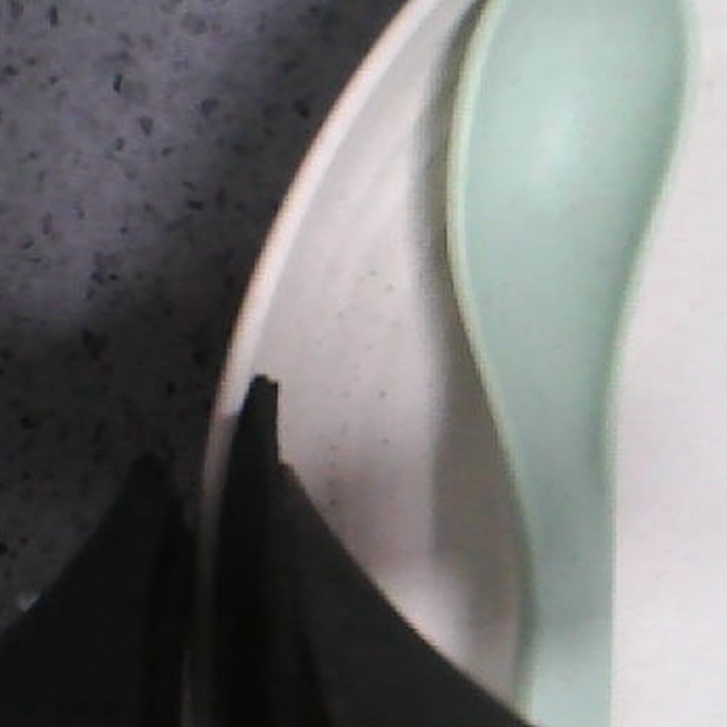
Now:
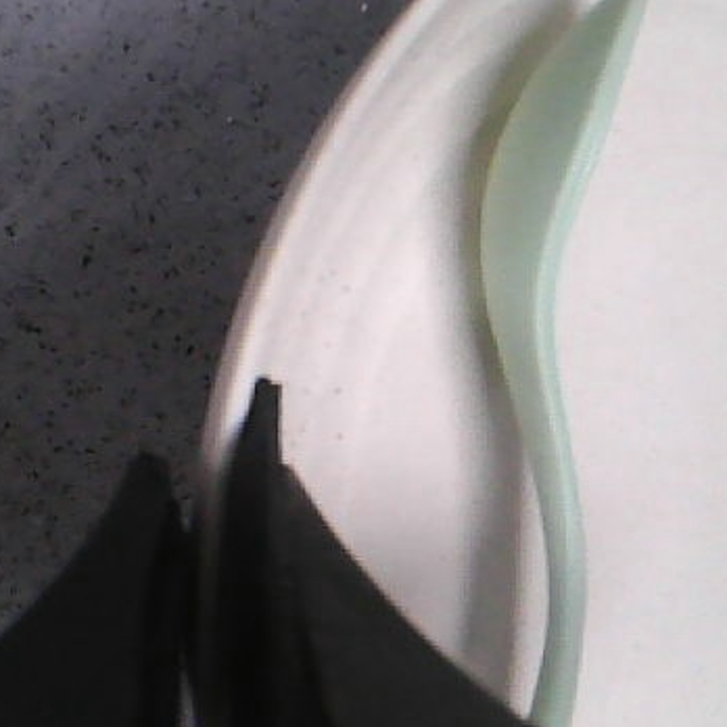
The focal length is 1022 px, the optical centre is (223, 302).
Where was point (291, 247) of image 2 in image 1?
moved
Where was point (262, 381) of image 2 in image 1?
moved
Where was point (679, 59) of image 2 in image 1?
out of view
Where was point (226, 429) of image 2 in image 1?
moved
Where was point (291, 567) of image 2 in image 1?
on the gripper
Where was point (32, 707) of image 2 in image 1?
on the gripper
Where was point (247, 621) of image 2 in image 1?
on the gripper
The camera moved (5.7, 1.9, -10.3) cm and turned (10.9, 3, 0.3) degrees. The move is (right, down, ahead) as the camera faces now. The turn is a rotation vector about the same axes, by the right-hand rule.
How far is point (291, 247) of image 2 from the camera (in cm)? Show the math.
In image 1: it moved, so can't triangulate
Depth by eye ≈ 13.2 cm
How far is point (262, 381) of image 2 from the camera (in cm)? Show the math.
In image 1: it moved, so can't triangulate
Depth by eye ≈ 12.7 cm
